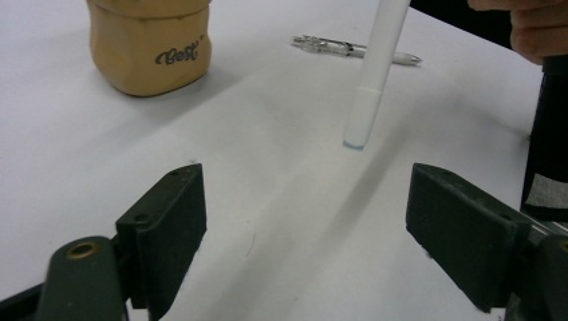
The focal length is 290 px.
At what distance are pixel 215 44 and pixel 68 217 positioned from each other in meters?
0.197

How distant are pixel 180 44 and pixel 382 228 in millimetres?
180

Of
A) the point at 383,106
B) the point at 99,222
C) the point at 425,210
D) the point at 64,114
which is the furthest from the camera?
the point at 383,106

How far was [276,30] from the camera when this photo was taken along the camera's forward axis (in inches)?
12.62

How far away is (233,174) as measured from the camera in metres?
0.187

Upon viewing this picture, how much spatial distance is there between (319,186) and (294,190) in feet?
0.060

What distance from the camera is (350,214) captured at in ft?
0.608

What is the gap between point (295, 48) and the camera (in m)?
0.304

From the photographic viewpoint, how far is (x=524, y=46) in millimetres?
190

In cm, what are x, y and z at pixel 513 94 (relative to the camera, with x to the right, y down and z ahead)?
(26.6, -7.7, 33.3)

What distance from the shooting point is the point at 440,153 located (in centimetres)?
24.1

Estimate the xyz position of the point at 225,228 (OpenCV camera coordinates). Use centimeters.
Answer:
(-3.3, 3.8, 16.3)

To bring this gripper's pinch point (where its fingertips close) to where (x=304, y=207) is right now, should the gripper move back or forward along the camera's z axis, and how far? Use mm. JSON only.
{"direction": "forward", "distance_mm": 68}

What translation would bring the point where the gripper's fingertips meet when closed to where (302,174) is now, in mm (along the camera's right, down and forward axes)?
(3, 2, 85)

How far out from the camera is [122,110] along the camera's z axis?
0.203 metres

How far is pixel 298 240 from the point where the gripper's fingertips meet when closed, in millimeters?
66

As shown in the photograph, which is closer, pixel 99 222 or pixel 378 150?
pixel 99 222

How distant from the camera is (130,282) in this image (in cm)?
6.6

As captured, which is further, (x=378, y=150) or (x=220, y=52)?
(x=220, y=52)

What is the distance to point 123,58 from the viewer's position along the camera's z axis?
18.8 cm

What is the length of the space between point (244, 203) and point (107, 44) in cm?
13.6

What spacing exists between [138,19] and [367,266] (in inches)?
7.74

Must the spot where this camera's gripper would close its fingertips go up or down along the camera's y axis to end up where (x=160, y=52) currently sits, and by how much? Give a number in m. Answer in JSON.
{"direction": "up", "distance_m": 0.079}

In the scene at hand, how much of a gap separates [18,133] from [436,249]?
229 mm

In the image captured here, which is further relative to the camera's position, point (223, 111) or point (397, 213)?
point (223, 111)

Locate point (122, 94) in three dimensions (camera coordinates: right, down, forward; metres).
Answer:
(-0.119, -0.049, 0.213)

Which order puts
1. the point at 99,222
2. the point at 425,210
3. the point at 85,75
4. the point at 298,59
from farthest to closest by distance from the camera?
the point at 298,59 → the point at 85,75 → the point at 99,222 → the point at 425,210
